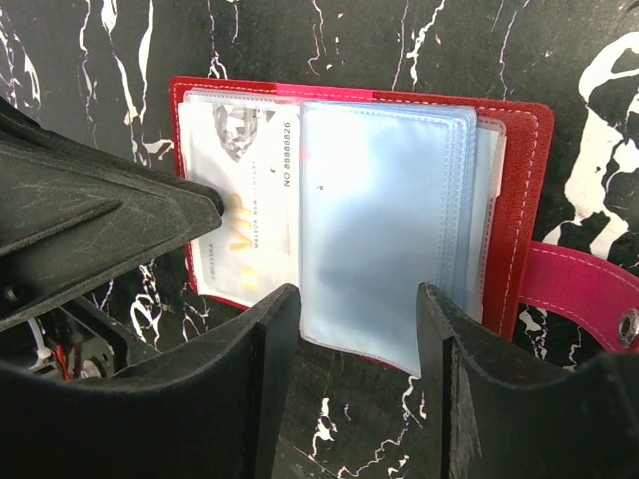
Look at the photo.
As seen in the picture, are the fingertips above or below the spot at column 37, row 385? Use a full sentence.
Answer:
The fingertips appear above the spot at column 37, row 385 in the picture.
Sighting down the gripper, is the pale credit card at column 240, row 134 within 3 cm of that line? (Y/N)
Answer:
N
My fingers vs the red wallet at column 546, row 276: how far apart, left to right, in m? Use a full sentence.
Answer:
The sideways correction needed to align the end effector with the red wallet at column 546, row 276 is 0.060 m to the right.
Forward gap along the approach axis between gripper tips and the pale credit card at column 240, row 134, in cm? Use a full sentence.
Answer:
Ignoring sideways offset, the pale credit card at column 240, row 134 is ahead of the fingertips along the approach axis by 6.0 cm.
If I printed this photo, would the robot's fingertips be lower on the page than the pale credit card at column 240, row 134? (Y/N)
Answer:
Y.
